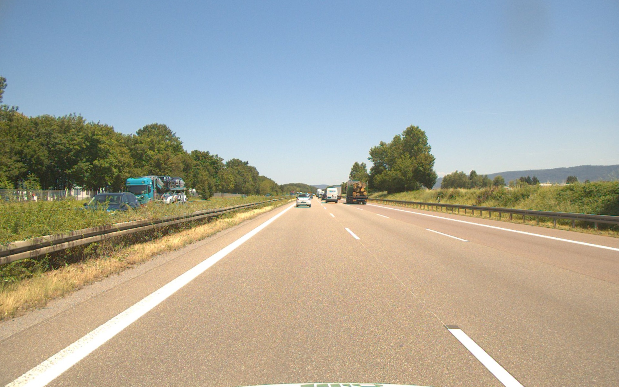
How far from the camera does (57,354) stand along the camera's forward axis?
16.3ft

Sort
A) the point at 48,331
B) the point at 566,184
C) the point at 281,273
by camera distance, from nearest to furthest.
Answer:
the point at 48,331, the point at 281,273, the point at 566,184

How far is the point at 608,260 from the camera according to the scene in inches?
497

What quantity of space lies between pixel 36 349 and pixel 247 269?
5.56 m

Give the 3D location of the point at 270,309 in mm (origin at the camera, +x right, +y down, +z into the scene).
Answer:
(-588, 1520, 6954)

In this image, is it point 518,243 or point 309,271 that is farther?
point 518,243

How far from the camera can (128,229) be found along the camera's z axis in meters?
13.5

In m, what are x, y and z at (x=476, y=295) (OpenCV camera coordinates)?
(2.49, 1.54, 8.04)

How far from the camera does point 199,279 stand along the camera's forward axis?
368 inches

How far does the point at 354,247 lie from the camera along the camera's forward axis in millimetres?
14876

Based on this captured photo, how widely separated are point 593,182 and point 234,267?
28700mm

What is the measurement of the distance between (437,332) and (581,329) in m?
1.74

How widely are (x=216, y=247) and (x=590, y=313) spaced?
10.3 metres

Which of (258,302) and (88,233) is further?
(88,233)

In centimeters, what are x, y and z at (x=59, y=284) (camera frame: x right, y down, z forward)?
(-395, 139, 808)

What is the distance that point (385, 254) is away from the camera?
13.3 m

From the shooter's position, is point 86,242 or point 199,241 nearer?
point 86,242

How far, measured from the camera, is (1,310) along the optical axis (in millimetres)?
6535

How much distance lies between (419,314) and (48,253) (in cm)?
649

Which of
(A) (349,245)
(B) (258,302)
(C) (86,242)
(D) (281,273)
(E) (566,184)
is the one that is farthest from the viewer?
(E) (566,184)

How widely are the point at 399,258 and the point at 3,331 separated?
8.56 meters

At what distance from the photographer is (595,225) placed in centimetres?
2636

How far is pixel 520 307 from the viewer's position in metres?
7.23
